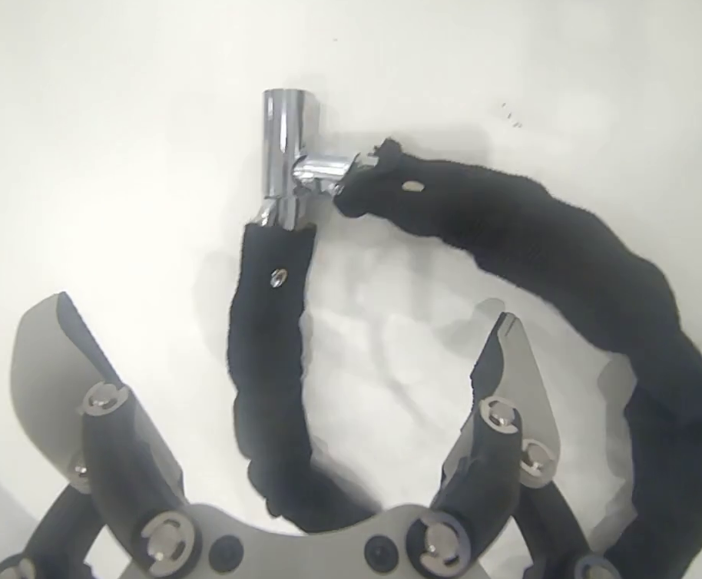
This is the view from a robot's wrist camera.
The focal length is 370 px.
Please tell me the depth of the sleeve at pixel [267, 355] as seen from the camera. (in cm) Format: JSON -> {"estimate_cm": 14.1}
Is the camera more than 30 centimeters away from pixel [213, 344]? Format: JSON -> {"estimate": false}
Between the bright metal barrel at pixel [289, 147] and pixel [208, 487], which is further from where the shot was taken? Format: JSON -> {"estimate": "pixel [208, 487]"}
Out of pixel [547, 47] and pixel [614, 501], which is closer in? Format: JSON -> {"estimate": "pixel [547, 47]"}
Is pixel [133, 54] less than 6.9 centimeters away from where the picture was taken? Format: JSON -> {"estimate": false}
